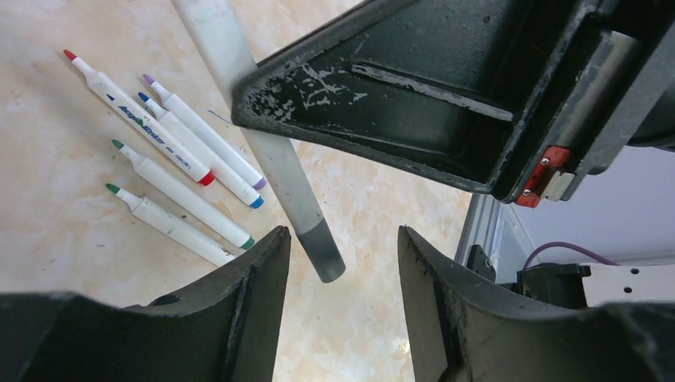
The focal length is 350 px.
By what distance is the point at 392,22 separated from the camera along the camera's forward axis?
91 mm

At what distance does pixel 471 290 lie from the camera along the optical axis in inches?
3.18

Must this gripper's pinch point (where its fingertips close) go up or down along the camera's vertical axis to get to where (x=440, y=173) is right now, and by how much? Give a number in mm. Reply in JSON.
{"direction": "up", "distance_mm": 25}

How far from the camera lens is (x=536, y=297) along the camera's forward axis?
1.295 ft

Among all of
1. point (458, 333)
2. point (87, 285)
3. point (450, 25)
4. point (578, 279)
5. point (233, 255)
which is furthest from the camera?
point (578, 279)

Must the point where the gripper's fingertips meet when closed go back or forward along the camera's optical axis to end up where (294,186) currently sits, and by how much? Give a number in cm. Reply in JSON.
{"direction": "back", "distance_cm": 3.0}

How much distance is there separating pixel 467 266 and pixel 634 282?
203 millimetres

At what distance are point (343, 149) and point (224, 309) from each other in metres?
0.057

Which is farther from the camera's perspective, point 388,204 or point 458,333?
point 388,204

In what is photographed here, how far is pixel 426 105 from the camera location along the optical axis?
0.102 meters

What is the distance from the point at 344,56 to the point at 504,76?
0.151ft

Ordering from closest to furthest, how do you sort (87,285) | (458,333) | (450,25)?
(458,333), (450,25), (87,285)

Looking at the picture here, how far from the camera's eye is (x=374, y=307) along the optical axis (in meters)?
0.345

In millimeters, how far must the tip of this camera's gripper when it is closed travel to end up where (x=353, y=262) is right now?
197

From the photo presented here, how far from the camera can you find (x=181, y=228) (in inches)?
8.67

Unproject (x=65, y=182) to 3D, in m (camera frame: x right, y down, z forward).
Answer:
(-0.153, -0.005, 0.188)

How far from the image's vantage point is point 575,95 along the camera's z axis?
85 millimetres

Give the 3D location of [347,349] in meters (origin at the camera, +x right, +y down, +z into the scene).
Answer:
(0.004, 0.141, 0.305)

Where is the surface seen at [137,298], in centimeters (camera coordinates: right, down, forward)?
(-12.0, 6.3, 19.9)

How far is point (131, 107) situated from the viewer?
0.213 m

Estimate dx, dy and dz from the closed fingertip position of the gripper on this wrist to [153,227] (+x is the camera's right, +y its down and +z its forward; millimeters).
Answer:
(-120, 3, 66)

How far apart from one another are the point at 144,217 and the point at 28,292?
63 millimetres

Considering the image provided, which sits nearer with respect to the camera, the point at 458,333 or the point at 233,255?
the point at 458,333

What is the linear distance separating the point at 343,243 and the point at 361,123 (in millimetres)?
243

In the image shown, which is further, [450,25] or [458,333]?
[450,25]

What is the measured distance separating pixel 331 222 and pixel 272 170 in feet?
0.720

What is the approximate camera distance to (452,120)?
105 mm
